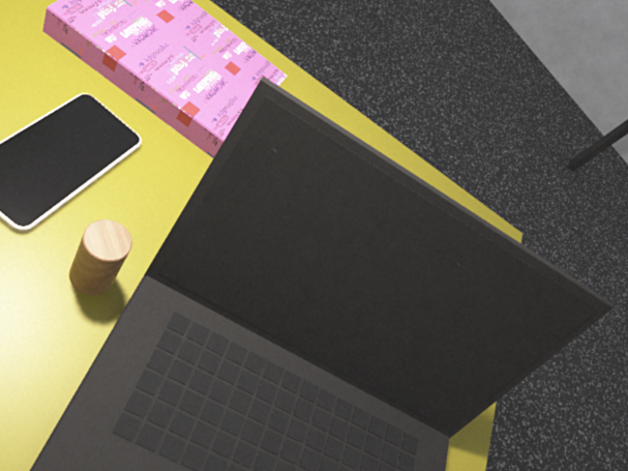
By my estimate, the cylinder at 99,257 is 17.2 inches from the camera.
In terms of distance to the camera, between the phone at 54,160 and the book at 163,57 the larger belongs to the book.
Seen from the camera, the spot at pixel 499,402 lies at a depth of 70.2 inches.
Along the camera's viewing axis, the laptop at 310,324 is 20.4 inches out.
The straight-line distance between the phone at 54,160 and the laptop at 310,324 is 10.7 inches.
Between the spot at pixel 321,77 and the spot at pixel 398,401, the one that lies farther from the camera is the spot at pixel 321,77.
Of the spot at pixel 170,278 and the spot at pixel 218,131, the camera is farther from the spot at pixel 218,131.
